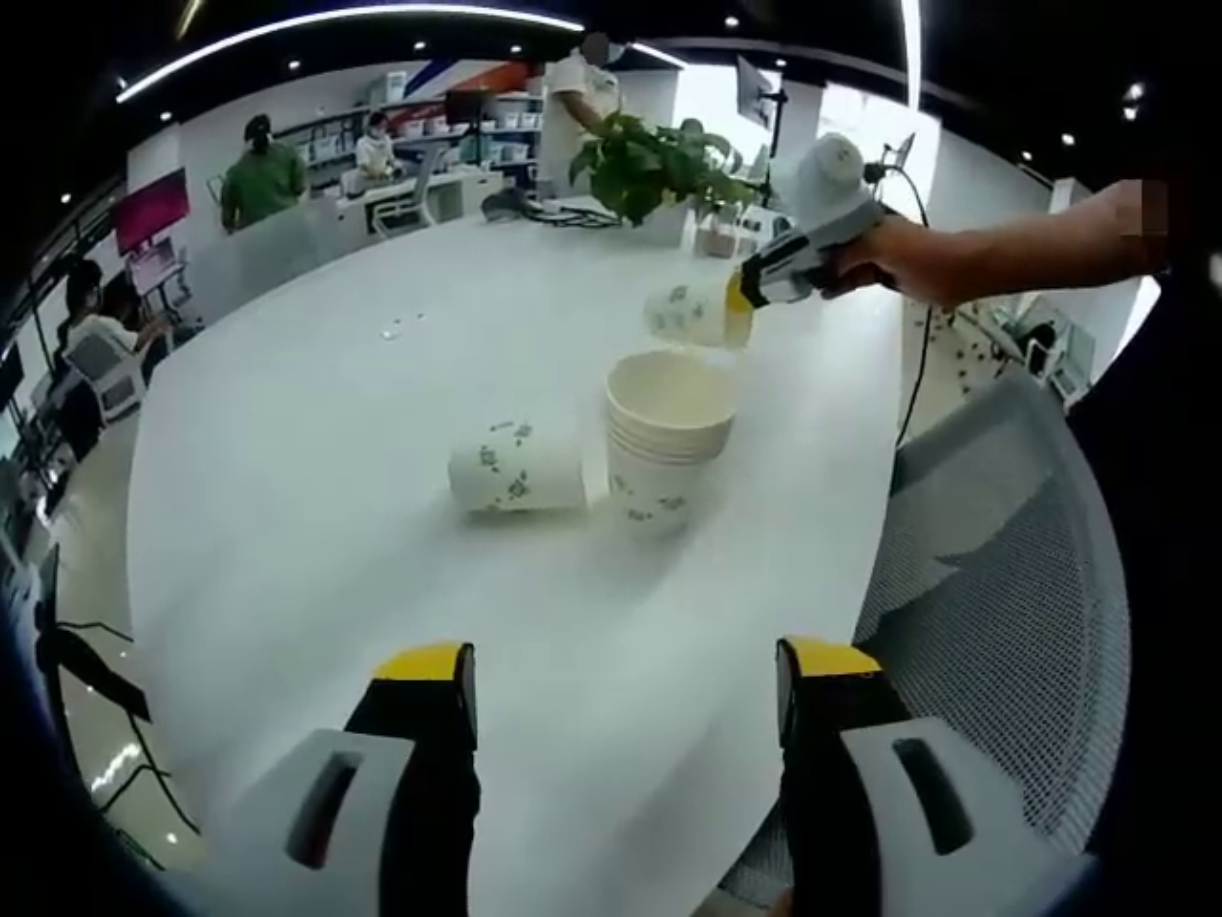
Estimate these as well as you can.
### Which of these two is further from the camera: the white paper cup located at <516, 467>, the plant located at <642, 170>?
My answer is the plant.

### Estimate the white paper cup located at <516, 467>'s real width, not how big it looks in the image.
That'd be about 0.057 m.

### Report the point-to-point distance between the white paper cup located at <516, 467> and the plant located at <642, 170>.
I'd say 0.703 m.

